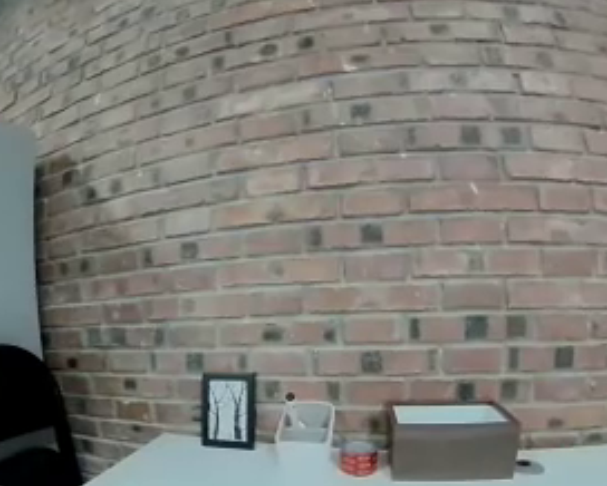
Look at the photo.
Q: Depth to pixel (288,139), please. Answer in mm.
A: 660 mm.
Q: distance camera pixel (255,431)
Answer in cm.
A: Around 55.8 cm.
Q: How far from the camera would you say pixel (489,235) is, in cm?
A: 57.0 cm from the camera.
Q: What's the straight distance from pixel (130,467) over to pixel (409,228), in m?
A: My estimate is 0.658 m.
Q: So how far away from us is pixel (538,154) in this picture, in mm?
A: It's about 574 mm away.
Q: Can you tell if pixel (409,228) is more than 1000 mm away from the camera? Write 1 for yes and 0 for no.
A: 0
